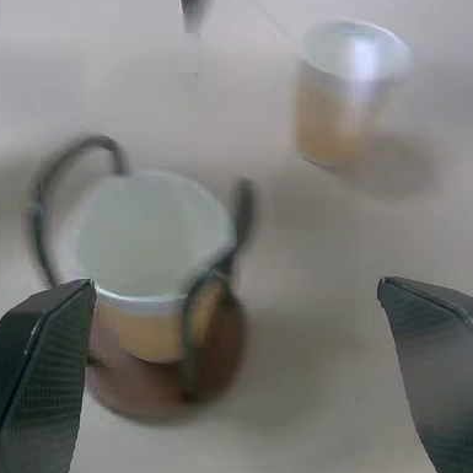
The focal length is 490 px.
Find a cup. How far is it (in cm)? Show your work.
Position in the image: (351, 64)
Endpoints: (305, 158), (372, 24)
Size in pixels = √((372 - 305)² + (158 - 24)²) = 150 px
Actual size ≈ 10.3 cm
Depth = focal length · actual size / size in pixels = 490 · 10.3 / 150 = 33.6 cm
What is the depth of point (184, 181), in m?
0.238
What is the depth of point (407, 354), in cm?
9.1
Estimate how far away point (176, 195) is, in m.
0.233
